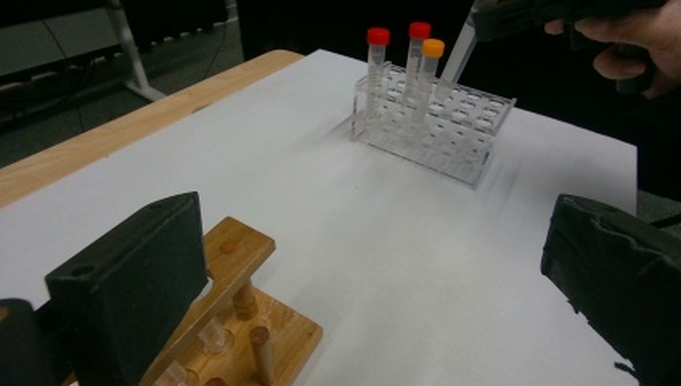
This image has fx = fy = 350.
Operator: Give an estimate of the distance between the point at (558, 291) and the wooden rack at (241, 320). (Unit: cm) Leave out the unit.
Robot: 24.7
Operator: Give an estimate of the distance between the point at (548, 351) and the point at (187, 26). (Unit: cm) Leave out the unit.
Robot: 253.1
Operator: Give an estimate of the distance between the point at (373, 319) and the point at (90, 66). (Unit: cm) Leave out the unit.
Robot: 221.4
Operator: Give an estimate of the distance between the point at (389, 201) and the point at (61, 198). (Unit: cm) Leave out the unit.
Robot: 31.1
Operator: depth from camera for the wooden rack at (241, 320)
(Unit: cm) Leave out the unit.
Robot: 23.1
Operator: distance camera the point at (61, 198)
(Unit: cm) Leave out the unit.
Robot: 32.4
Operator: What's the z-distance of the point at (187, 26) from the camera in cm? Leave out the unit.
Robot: 219.4
